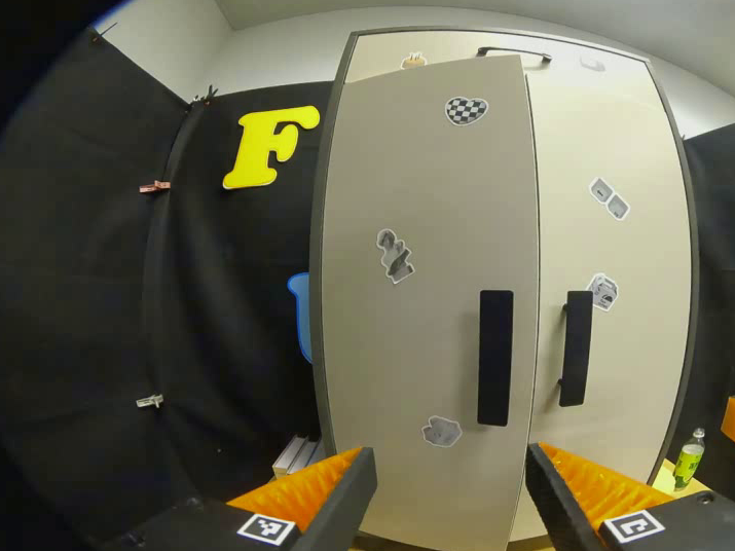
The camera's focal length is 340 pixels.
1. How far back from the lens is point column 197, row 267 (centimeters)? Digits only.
96.1
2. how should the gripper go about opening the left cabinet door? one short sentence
Grip the vertical black handle near the door's inner edge and pull gently outward.
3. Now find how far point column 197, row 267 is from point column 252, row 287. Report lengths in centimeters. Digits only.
20.4
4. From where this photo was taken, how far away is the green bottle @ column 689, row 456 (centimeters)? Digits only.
34.7
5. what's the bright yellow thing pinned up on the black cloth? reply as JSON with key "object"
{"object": "letter F"}
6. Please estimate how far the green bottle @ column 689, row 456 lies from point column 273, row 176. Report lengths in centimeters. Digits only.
146.6
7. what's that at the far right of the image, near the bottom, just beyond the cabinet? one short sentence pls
It's a bottle with a green label.
